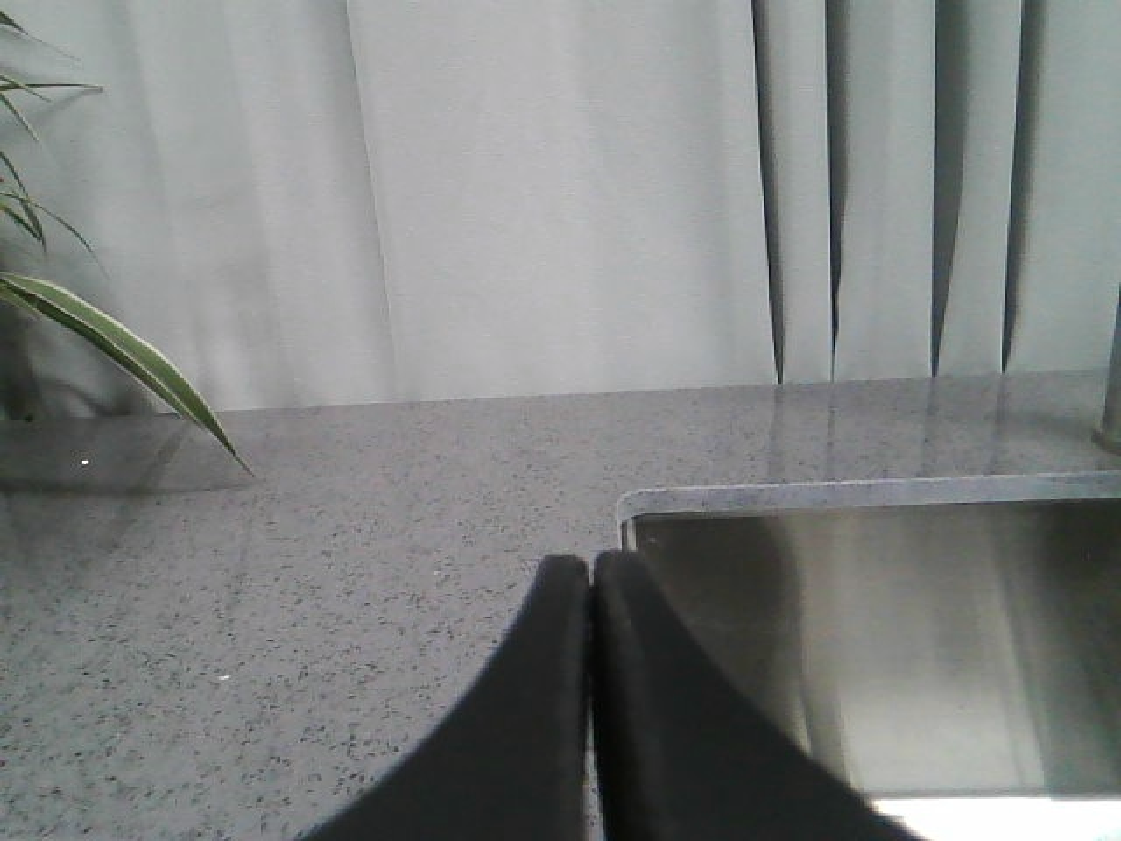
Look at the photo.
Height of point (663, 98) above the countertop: 20.1 cm
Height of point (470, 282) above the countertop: 8.7 cm
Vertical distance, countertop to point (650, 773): 15.3 cm
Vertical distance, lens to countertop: 20.0 cm
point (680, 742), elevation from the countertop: 15.2 cm
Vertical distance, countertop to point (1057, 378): 0.0 cm
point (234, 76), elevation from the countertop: 23.4 cm
